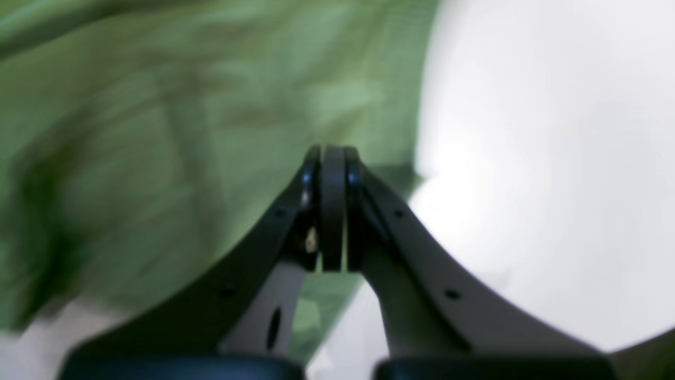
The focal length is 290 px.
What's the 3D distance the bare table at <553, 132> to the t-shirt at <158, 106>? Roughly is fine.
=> 22 cm.
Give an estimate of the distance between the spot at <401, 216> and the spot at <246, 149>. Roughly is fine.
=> 12 cm.
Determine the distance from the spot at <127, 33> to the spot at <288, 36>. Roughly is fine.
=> 9 cm.
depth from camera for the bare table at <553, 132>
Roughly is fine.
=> 16 cm.
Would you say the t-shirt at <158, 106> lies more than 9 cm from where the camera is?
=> Yes.
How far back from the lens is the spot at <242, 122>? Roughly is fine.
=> 16 cm.
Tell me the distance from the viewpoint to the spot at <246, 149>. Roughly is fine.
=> 17 cm.
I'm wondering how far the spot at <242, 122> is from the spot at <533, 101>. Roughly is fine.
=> 16 cm.
